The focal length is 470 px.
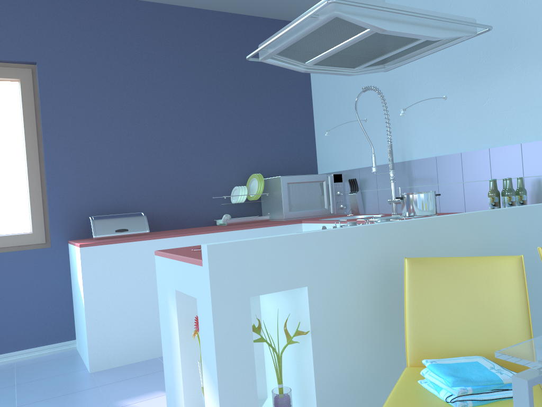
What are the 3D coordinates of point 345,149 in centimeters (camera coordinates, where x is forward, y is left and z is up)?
(391, -62, 45)

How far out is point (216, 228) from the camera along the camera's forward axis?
3388 mm

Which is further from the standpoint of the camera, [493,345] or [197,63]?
[197,63]

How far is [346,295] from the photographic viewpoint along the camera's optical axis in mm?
1654

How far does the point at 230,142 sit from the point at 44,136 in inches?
54.6

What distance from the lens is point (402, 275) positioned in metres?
1.78

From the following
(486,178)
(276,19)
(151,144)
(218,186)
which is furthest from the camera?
(276,19)

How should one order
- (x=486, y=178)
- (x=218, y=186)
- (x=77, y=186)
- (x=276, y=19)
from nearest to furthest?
(x=486, y=178) → (x=77, y=186) → (x=218, y=186) → (x=276, y=19)

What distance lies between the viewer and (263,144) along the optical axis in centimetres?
402

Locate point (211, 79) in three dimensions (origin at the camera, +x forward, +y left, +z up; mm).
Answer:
(3804, 483, 1002)

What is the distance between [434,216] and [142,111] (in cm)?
240

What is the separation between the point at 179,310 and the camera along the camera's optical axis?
5.65ft

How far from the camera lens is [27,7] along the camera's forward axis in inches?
125

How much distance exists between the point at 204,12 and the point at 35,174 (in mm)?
1813

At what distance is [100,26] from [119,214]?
54.2 inches

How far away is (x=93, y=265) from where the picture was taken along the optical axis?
276 centimetres

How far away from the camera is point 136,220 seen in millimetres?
3195

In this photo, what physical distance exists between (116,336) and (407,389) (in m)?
2.03

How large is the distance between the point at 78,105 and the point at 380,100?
2186mm

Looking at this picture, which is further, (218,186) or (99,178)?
(218,186)

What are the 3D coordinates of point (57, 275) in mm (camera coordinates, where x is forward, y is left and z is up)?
(3208, 1456, -494)

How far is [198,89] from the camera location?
375 centimetres

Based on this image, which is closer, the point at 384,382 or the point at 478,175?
the point at 384,382
